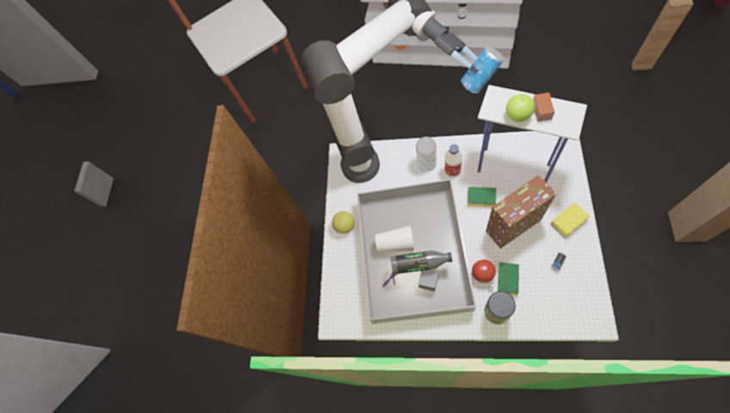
Prompt: Of the two, the sponge seen at (508, 278) and the spot at pixel (660, 355), which one is farther back?
Response: the spot at pixel (660, 355)

Prompt: What's the depth of the bottle seen at (418, 261) in this frame? I need it in cm.
Response: approximately 127 cm

Prompt: Of the spot at pixel (393, 211) and the spot at pixel (223, 350), which is a longer way from the camera?
Response: the spot at pixel (223, 350)

Prompt: What's the depth to the spot at pixel (467, 304)? I need it in cm.
Response: approximately 130 cm

Prompt: Depth comparison between the spot at pixel (125, 282) and the spot at pixel (437, 159): which is farther?
Response: the spot at pixel (125, 282)

Prompt: What's the distance from my viewpoint to the spot at pixel (638, 271)? I need it in cm.
Response: approximately 204 cm

Prompt: How far is it from the bottle seen at (418, 261) over to the sponge seen at (508, 278)? I need it in cm.
Response: approximately 27 cm

